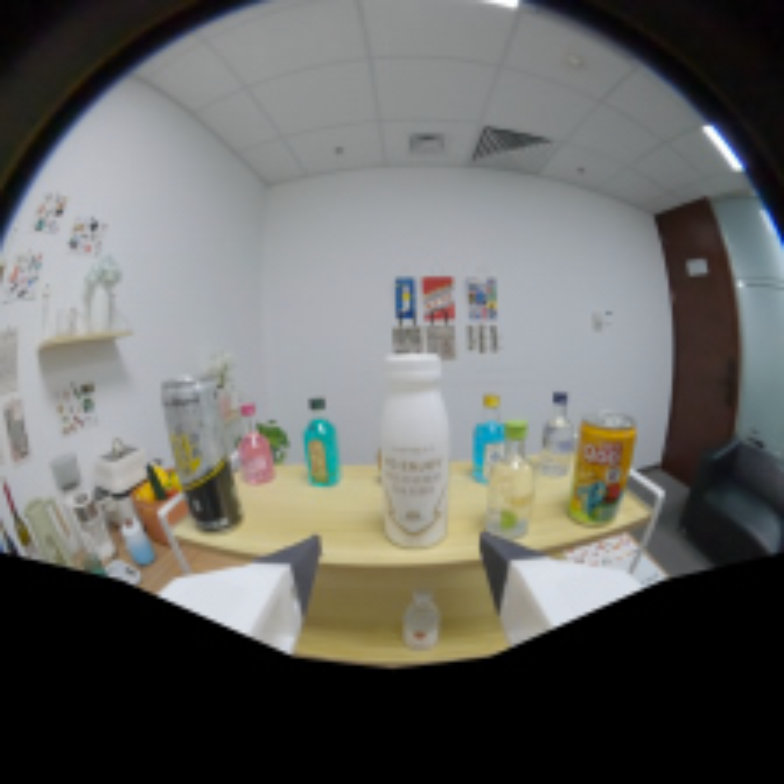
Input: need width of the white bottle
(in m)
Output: 0.047m
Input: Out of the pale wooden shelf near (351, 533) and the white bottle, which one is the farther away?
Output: The pale wooden shelf
